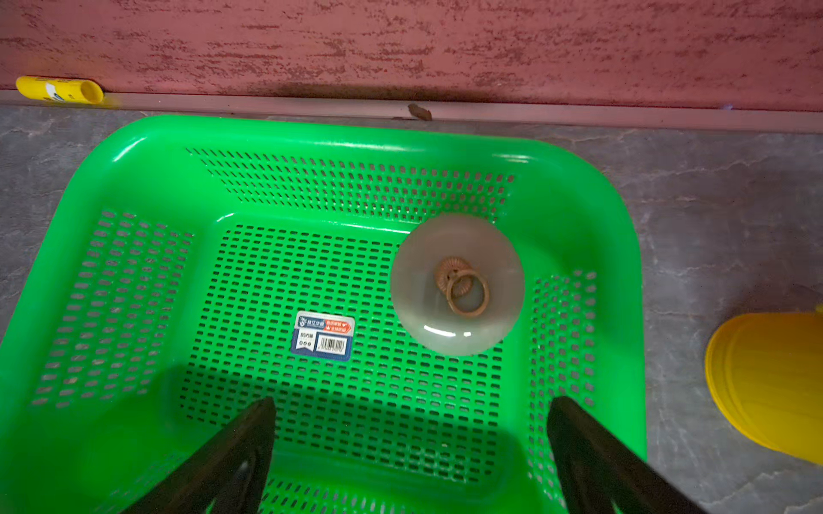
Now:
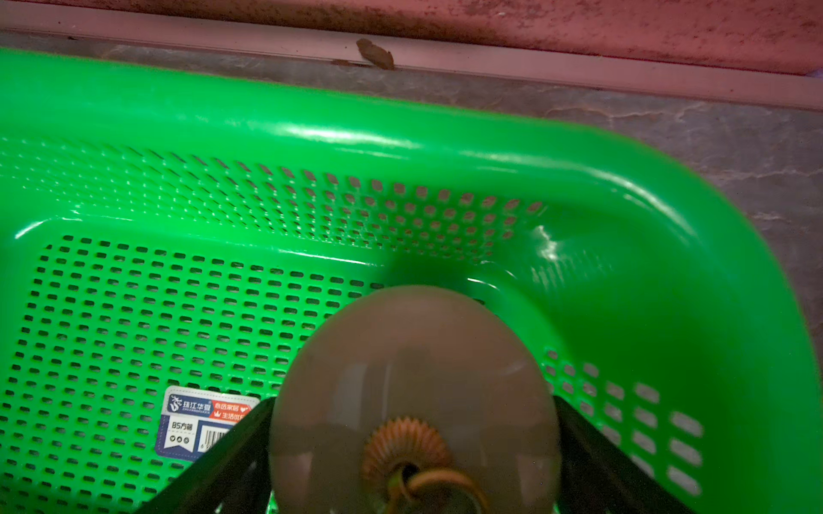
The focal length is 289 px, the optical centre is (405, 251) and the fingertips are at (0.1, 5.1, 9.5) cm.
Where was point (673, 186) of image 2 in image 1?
[569, 163]
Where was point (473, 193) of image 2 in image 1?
[476, 172]
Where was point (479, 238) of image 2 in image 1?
[486, 205]
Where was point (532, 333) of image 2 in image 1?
[538, 265]
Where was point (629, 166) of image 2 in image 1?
[549, 154]
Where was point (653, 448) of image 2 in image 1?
[580, 296]
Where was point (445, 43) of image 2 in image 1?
[464, 103]
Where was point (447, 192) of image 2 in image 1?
[461, 172]
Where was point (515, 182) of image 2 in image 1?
[495, 164]
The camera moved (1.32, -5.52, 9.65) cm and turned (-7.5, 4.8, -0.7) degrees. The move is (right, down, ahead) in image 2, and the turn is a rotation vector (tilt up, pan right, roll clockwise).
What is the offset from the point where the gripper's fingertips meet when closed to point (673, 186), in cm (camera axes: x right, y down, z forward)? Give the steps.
Same point in image 1: (569, 163)
Lens distortion: small
Without the rotation = (569, 163) rotated by (7.5, -4.8, 0.7) degrees = (547, 127)
Shift in x = 547 - 673 = -126 px
Pixels from centre = 547 - 405 = 142 px
Depth = (focal length * move right - pixels from centre * move ahead) / shift = (289 * 1.32 - 142 * 9.65) / (-126) = (381.48 - 1370.3) / (-126) = -988.82 / (-126) = 7.8 cm
Right of the camera ≈ 7.3 cm
Down from the camera ≈ -1.6 cm
From the fingertips = (right, down, depth) - fingertips = (7.3, -1.6, 7.8) - (0.1, 5.1, 9.5) = (7.2, -6.7, -1.7) cm
Between the fingers? no
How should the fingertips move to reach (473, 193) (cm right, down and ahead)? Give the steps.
Same point in image 1: (476, 172)
Lens distortion: small, but non-square pixels can throw off triangulation
Estimated depth ≈ 9.0 cm
Right of the camera = (x - centre x) * depth / focal length = (473 - 405) * 9.0 / 289 = 2.1 cm
Down from the camera = (y - centre y) * depth / focal length = (193 - 251) * 9.0 / 289 = -1.8 cm
From the fingertips = (right, down, depth) - fingertips = (2.1, -1.8, 9.0) - (0.1, 5.1, 9.5) = (2.0, -6.9, -0.5) cm
Between the fingers? no
